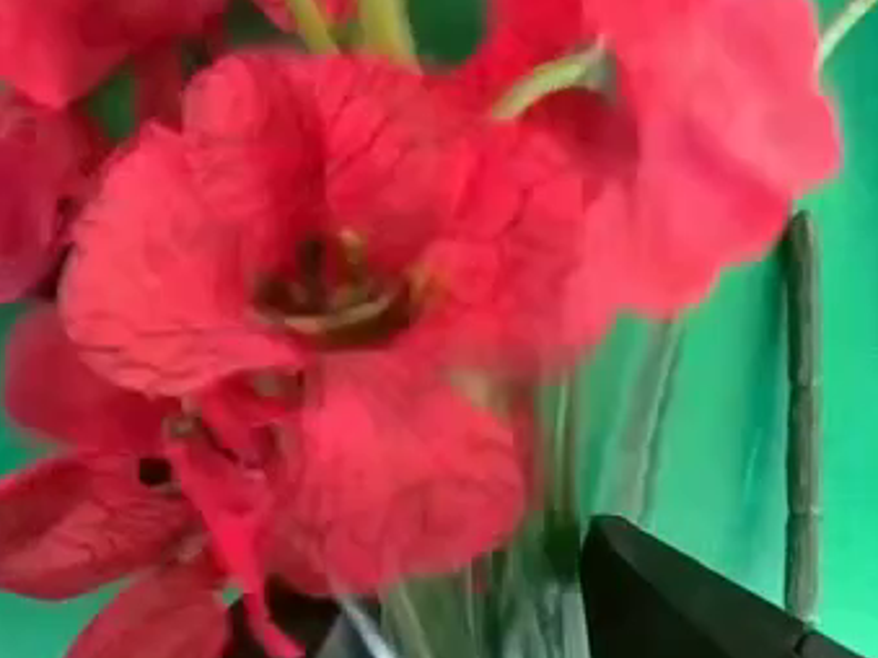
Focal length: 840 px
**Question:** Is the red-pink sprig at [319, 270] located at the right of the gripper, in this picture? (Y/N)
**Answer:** N

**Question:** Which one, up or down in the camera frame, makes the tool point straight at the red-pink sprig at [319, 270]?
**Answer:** up

